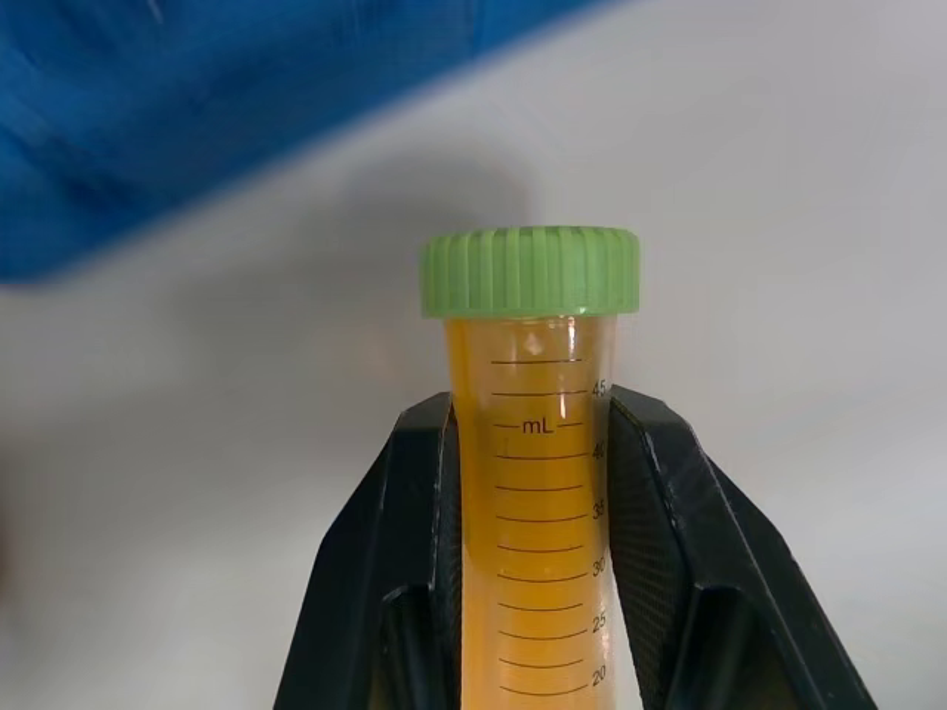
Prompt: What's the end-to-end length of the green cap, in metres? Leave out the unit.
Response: 0.033

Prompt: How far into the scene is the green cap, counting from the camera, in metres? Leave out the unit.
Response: 0.079

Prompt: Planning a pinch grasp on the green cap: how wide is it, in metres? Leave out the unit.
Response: 0.012

